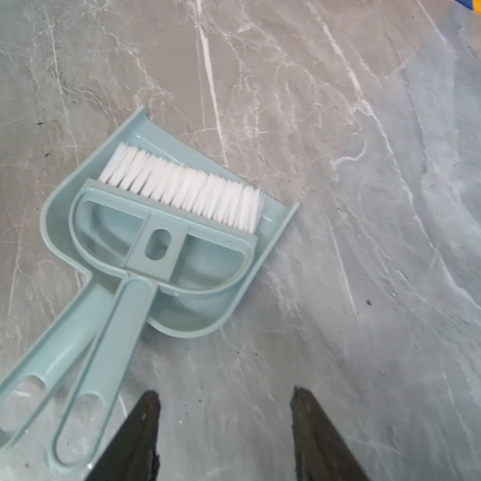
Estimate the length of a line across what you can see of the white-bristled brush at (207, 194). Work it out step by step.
Actual span ≈ 10.7 cm
Edges: (109, 161), (261, 213)
Span in the image = √((261 − 109)² + (213 − 161)²) = 161 px
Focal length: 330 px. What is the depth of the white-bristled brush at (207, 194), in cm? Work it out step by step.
Depth = focal length × actual span ÷ span in the image = 330 × 10.7 ÷ 161 = 21.9 cm
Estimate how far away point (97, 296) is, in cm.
17.8
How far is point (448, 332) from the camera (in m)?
0.212
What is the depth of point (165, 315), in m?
0.175
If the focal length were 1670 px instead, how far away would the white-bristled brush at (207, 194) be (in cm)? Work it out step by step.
Depth = focal length × actual span ÷ span in the image = 1670 × 10.7 ÷ 161 = 111.0 cm
